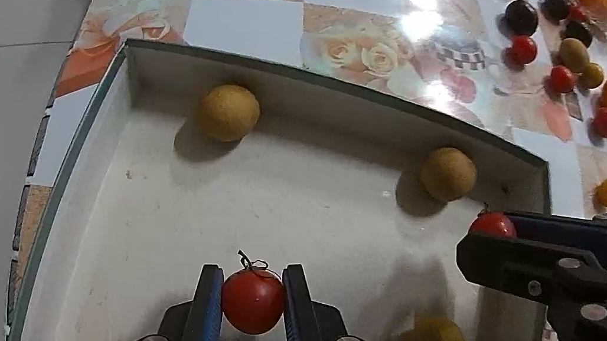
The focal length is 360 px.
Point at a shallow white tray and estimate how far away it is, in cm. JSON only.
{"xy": [309, 78], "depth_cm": 14.6}
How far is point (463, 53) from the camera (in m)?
0.19
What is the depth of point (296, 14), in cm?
19.6
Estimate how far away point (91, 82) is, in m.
0.18
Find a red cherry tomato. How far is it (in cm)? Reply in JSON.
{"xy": [253, 303], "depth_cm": 11.1}
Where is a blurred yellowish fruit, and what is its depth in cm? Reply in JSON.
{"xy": [433, 340], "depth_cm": 12.4}
